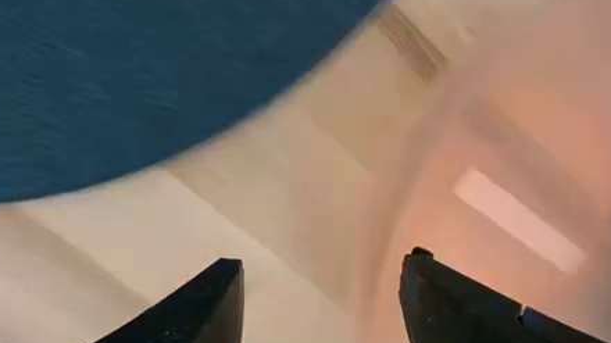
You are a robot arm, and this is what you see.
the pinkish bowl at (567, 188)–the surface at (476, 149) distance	4 cm.
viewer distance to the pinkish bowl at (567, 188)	18 cm.
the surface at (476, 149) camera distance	17 cm.
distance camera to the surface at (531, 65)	17 cm.
